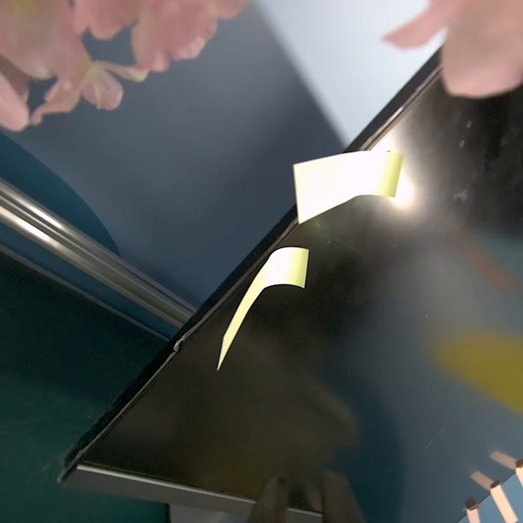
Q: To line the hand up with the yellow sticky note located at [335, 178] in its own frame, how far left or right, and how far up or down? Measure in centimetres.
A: right 1.2 centimetres, then up 6.3 centimetres
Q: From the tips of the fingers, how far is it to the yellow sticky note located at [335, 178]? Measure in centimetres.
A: 10.8 centimetres
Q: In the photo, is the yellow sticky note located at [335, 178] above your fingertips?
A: yes
